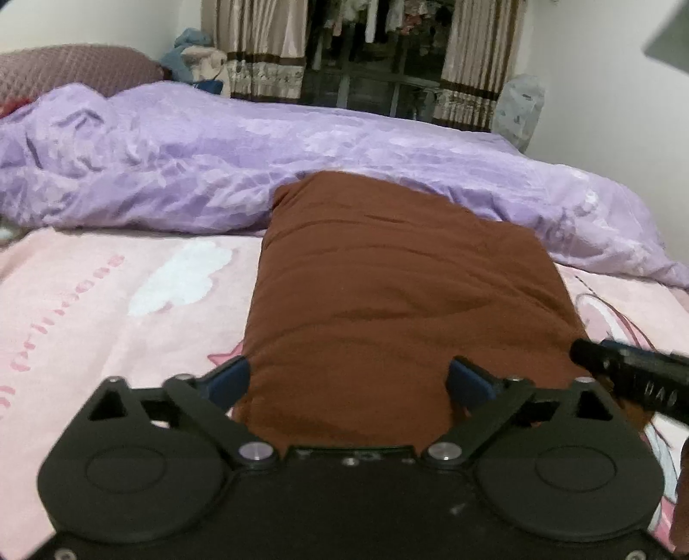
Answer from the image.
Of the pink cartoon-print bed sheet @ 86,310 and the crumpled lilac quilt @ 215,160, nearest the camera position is the pink cartoon-print bed sheet.
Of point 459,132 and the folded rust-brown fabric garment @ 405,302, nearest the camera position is the folded rust-brown fabric garment @ 405,302.
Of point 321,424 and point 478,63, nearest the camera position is point 321,424.
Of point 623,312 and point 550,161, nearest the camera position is point 623,312.
